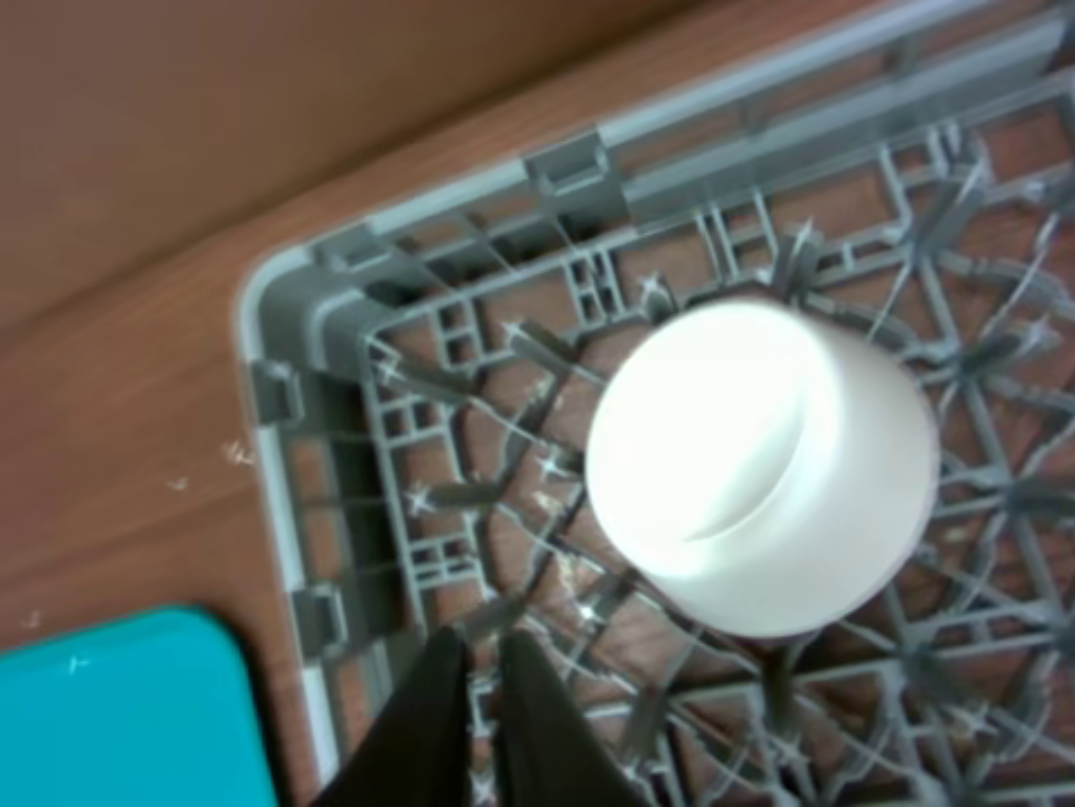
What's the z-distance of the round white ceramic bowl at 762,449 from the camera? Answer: 23.6 centimeters
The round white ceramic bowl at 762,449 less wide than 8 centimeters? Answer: nope
